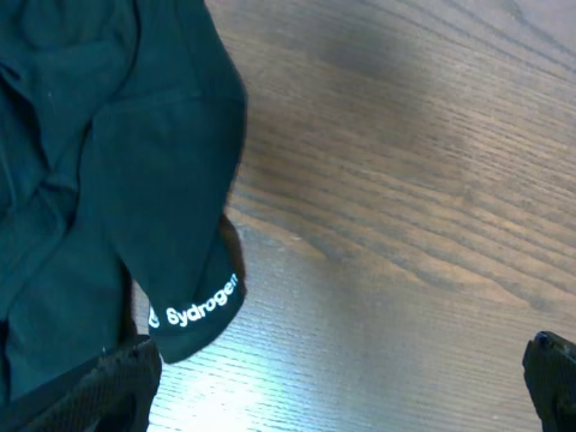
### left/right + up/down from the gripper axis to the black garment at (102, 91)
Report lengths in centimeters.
You'd move 15.3 centimeters to the left and 3.5 centimeters up.

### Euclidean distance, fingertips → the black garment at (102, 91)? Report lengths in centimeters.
My estimate: 24.2 centimeters.

